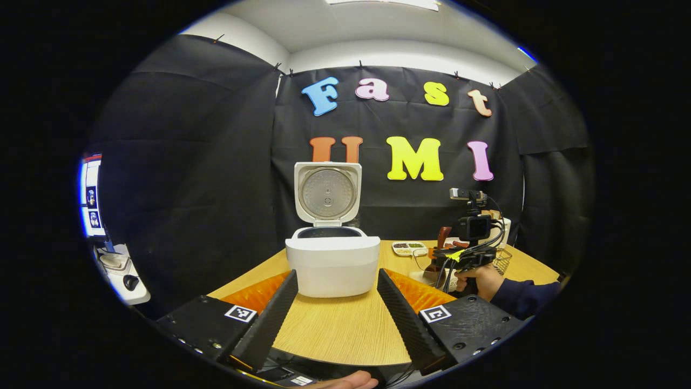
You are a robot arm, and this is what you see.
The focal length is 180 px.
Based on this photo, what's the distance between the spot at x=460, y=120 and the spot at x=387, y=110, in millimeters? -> 473
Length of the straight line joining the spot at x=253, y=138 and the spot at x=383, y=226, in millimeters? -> 920
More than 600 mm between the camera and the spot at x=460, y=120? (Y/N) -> Y.
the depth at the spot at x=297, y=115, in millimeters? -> 951
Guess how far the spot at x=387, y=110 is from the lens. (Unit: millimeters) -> 888
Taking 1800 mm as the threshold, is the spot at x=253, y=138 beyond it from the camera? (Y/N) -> N.
